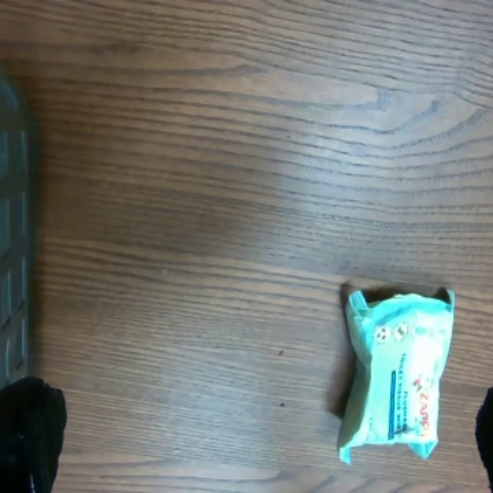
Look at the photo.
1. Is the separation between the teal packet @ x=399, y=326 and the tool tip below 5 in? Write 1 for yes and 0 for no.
0
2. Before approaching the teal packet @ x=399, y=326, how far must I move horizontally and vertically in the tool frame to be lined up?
right 3.4 in and down 3.9 in
